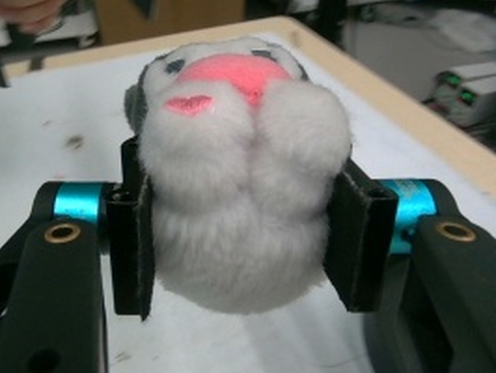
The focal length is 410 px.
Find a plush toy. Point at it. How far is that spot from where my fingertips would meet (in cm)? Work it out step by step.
Where the fingertips would meet: at (222, 172), depth ≈ 11.2 cm
Plush toy: at (241, 127), depth ≈ 7.7 cm
Ahead = object depth - fingertip depth = 7.7 - 11.2 = -3.5 cm
Right of the fingertips ≈ 0.1 cm
Down from the fingertips ≈ -1.0 cm
Distance = sqrt(ahead^2 + right^2 + down^2) = sqrt((-3.5)^2 + 0.1^2 + (-1.0)^2) = 3.6 cm
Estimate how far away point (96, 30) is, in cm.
197.9
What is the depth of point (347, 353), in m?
0.258
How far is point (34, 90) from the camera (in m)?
0.520
